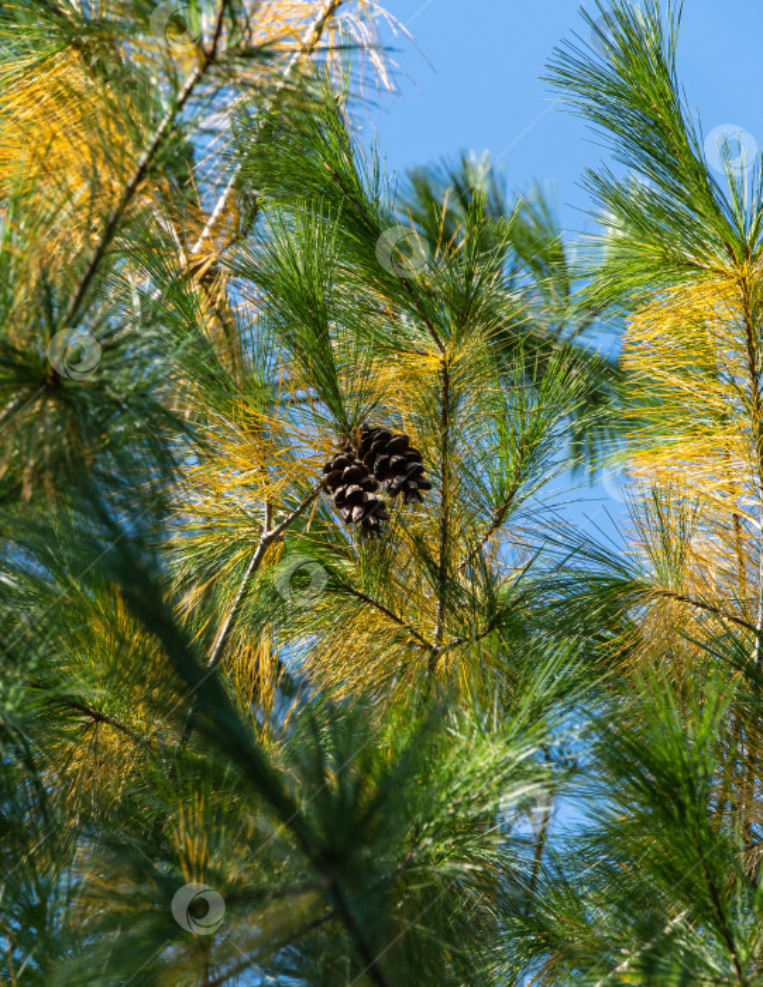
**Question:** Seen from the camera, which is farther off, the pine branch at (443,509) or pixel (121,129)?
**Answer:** pine branch at (443,509)

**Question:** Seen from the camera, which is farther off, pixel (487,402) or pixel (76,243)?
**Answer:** pixel (487,402)

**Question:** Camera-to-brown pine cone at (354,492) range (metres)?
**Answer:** 1.54

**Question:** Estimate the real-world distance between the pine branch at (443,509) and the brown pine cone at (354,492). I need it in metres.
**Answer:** 0.09

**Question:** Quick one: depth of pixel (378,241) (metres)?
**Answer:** 1.60

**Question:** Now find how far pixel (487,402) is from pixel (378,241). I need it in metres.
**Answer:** 0.18

